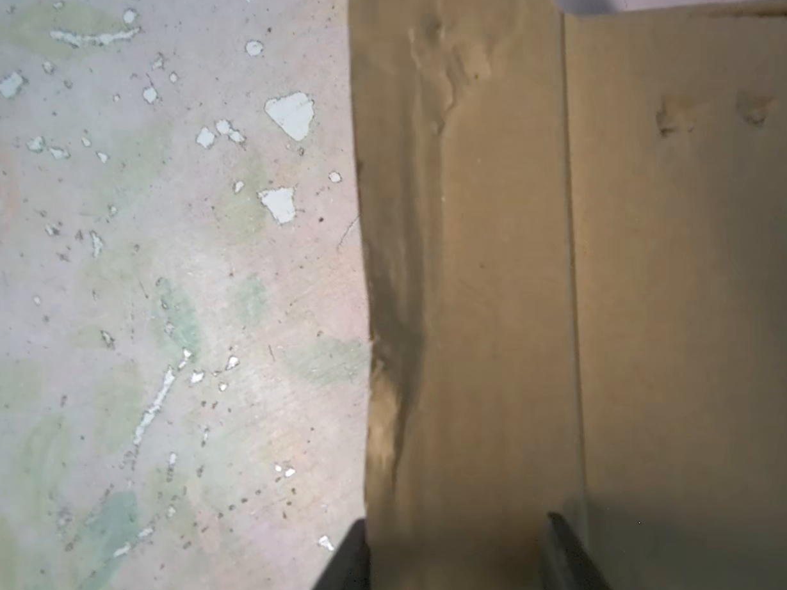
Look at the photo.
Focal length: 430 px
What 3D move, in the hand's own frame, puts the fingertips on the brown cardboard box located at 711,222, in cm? Shift 6.9 centimetres right, 5.2 centimetres up and 4.5 centimetres forward.
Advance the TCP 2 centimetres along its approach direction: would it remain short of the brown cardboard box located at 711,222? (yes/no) yes
